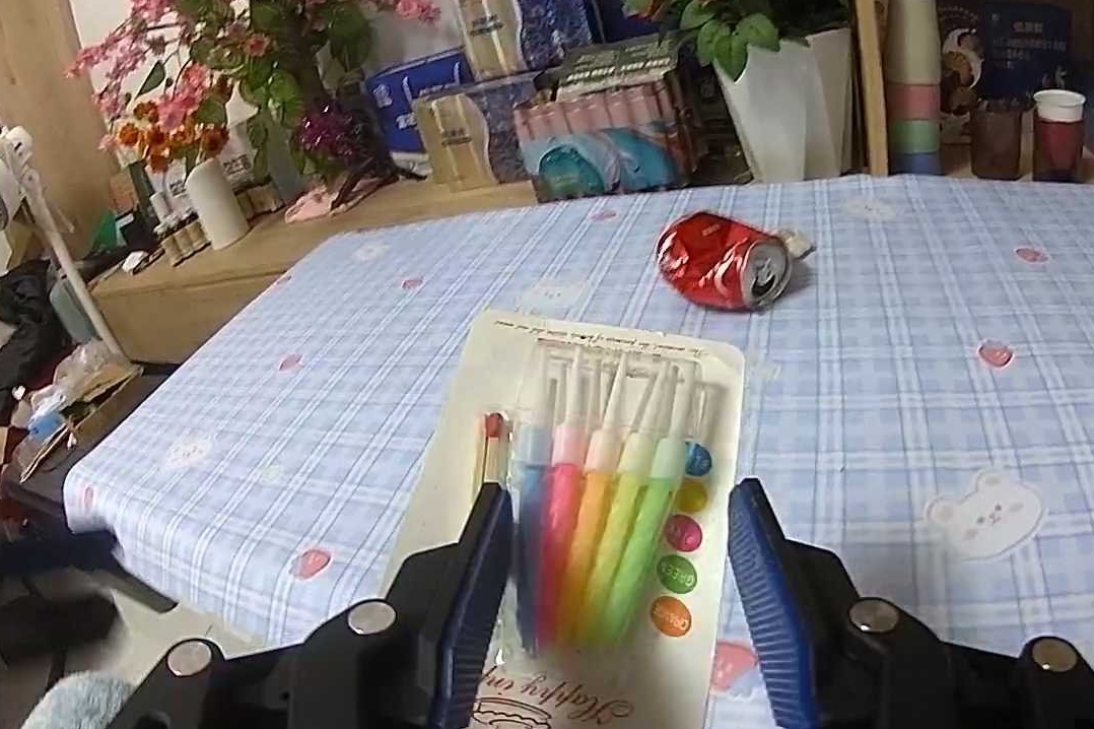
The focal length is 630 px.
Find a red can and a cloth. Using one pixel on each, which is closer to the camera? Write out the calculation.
Red can: pixel (719, 261), depth ~ 45.3 cm
Cloth: pixel (1039, 407), depth ~ 31.9 cm
Compare the depths: 31.9 < 45.3
Closer to the camera: cloth
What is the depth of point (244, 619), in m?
0.324
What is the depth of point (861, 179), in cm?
64.1
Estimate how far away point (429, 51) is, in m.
1.090
